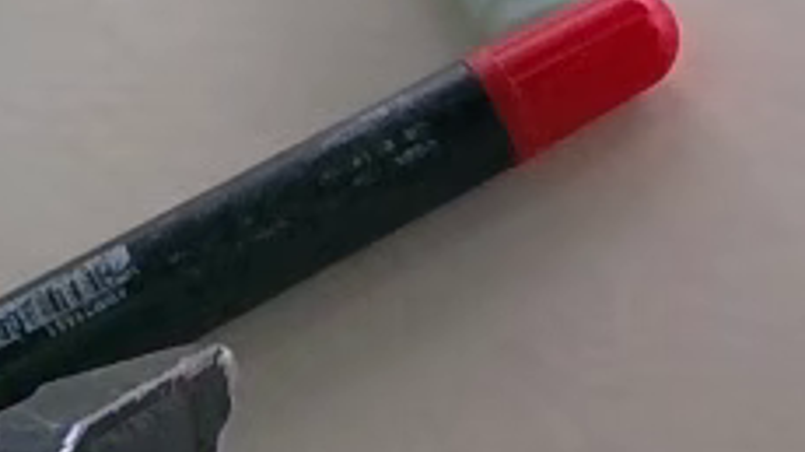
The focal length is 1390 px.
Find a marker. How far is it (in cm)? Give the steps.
Location: (208, 261)
Edge pixels: (252, 170), (306, 276)
Apparent size = √((306 − 252)² + (276 − 170)²) = 119 px
Physical size ≈ 1.7 cm
Distance = focal length × physical size / apparent size = 1390 × 1.7 / 119 = 19.9 cm
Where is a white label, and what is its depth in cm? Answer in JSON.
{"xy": [89, 285], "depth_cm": 18.9}
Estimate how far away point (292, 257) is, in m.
0.19
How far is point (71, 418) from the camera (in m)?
0.08
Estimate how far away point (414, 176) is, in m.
0.20
